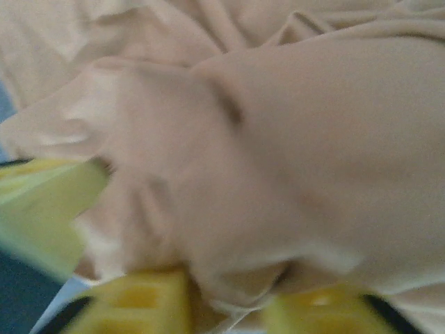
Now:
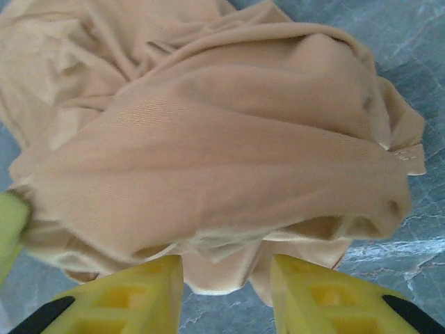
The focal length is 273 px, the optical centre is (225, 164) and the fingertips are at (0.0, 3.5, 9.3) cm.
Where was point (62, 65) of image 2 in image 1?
[107, 9]
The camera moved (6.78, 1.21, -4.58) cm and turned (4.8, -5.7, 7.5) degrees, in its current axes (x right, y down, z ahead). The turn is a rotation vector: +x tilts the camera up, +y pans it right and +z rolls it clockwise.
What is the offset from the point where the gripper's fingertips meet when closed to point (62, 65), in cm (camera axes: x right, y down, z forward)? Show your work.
In image 1: (107, 9)
Lens distortion: small
Without the rotation = (107, 9) rotated by (-4.8, 5.7, -7.5) degrees = (126, 57)
Shift in x = 126 - 62 = 64 px
Pixels from centre = 126 - 225 = -99 px
Depth = (focal length * move right - pixels from centre * move ahead) / shift = (273 * 6.78 - (-99) * (-4.58)) / 64 = (1850.94 - 453.42) / 64 = 1397.52 / 64 = 21.8 cm
Right of the camera ~ -13.1 cm
Down from the camera ~ -8.1 cm
From the fingertips = (right, down, depth) - fingertips = (-13.1, -8.1, 21.8) - (0.0, 3.5, 9.3) = (-13.1, -11.6, 12.5) cm
Between the fingers? no
